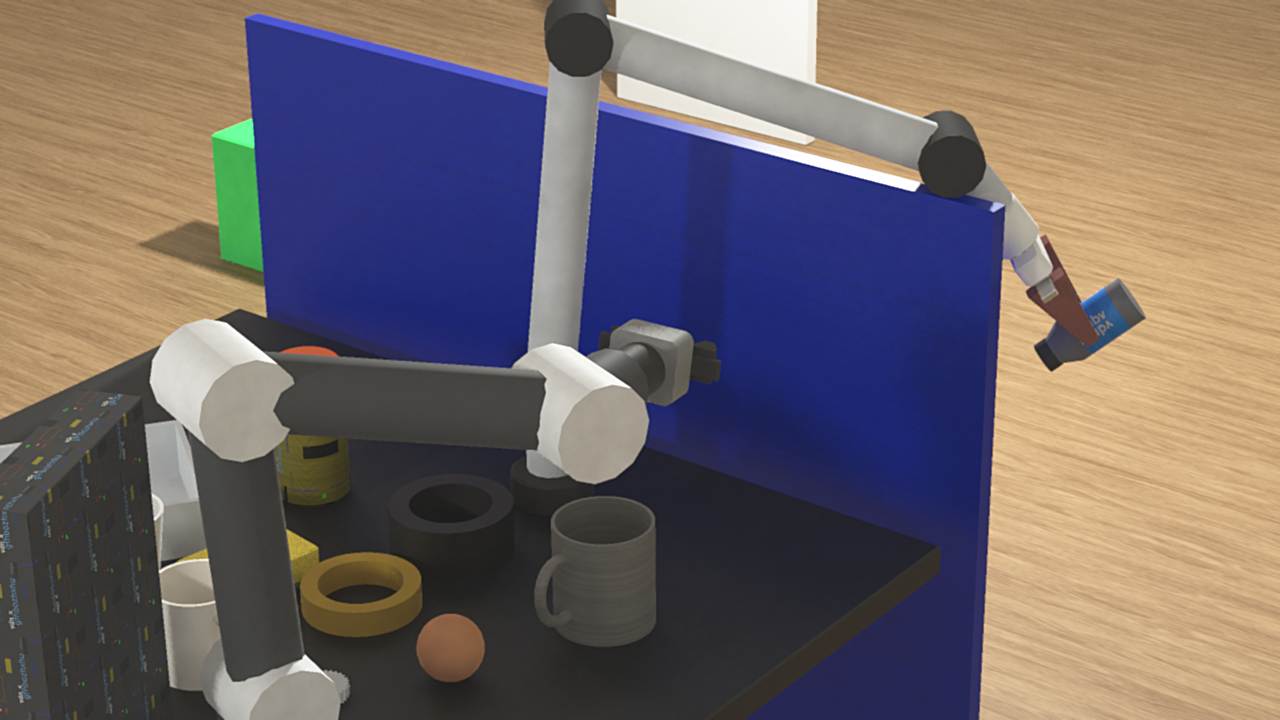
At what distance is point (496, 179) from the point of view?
2768 mm

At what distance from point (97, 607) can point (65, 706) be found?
0.265 ft

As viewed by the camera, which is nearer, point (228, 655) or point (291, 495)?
point (228, 655)

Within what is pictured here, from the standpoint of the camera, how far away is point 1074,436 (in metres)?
4.38

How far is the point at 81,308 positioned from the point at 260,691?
9.525 feet

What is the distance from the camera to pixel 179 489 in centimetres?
261.9

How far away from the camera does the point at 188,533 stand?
249.8 centimetres

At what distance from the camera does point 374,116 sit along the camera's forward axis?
9.335 ft

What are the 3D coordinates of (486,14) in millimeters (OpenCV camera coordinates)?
(-353, -796, 6340)

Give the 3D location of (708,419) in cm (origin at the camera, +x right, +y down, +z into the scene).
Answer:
(6.7, 5.8, 270.4)

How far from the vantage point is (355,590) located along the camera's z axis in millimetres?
2449

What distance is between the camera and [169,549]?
2498 millimetres

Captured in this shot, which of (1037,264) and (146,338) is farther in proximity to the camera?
(146,338)

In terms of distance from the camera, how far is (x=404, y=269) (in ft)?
9.51

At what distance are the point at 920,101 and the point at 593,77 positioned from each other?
345.1cm

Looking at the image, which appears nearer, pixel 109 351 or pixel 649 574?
pixel 649 574

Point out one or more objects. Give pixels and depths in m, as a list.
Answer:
- mug (600, 572): 2.327 m
- bottle (1104, 319): 2.521 m

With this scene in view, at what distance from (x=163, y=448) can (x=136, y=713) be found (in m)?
0.50
